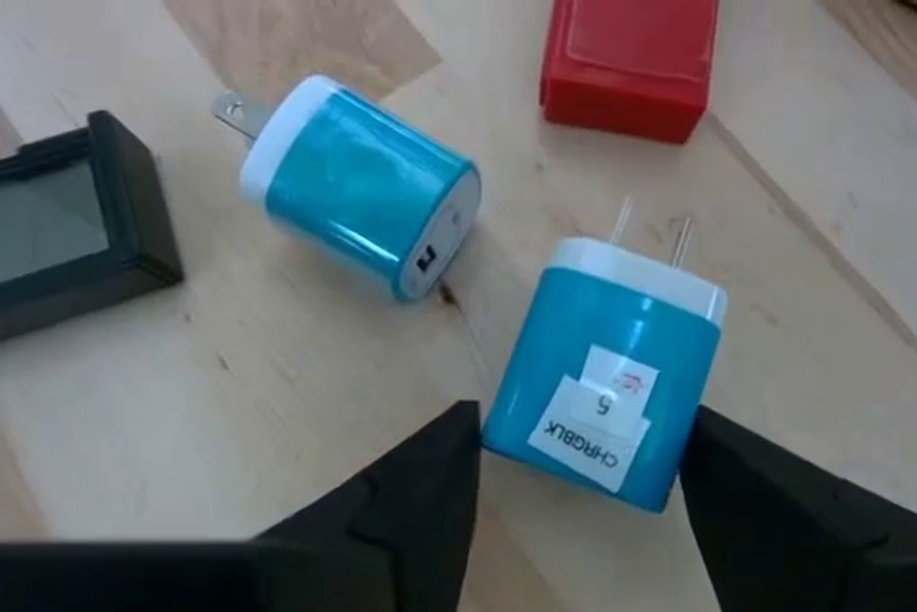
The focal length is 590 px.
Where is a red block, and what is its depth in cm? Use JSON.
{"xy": [630, 65], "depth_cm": 11.9}
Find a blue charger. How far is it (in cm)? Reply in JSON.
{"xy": [578, 449], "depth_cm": 8.3}
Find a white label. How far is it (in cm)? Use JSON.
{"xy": [605, 396], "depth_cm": 8.3}
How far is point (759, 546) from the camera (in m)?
0.076
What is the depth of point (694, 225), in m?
0.128
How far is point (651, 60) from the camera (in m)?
0.119
